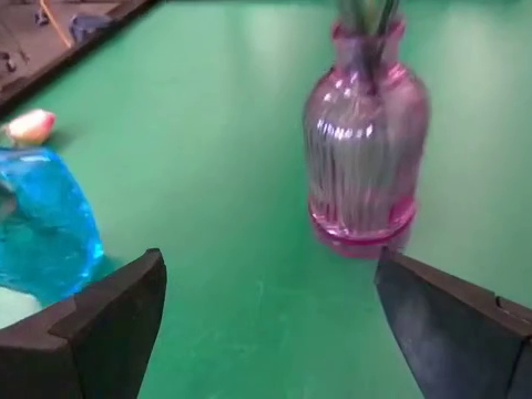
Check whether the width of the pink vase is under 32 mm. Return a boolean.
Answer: False
